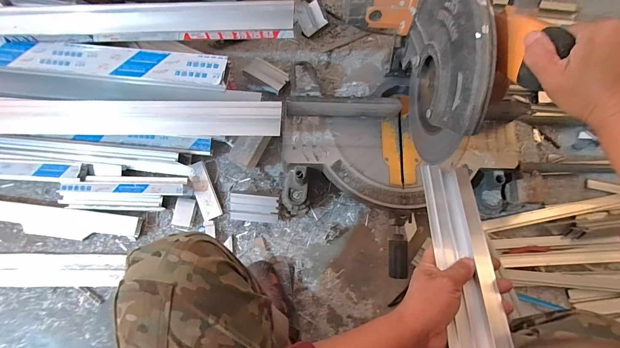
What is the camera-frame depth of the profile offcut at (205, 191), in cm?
75.6
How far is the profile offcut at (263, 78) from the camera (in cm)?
81.6
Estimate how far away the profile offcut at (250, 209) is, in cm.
72.0
